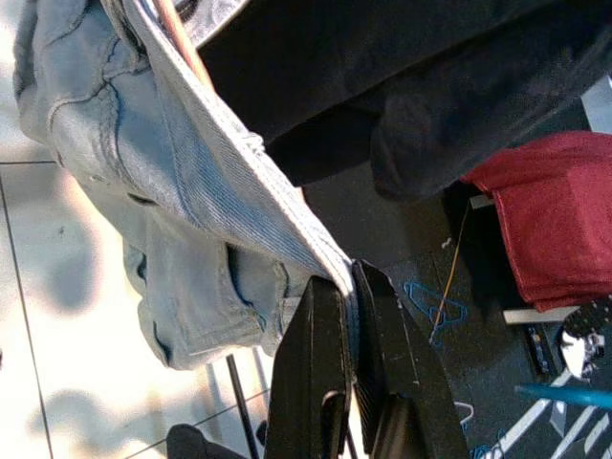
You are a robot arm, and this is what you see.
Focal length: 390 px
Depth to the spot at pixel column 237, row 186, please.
about 9.9cm
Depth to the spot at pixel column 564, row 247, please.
about 107.2cm
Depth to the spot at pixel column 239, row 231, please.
about 10.1cm
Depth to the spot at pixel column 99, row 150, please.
about 14.5cm
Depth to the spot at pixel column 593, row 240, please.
about 105.5cm
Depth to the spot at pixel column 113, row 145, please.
about 13.9cm
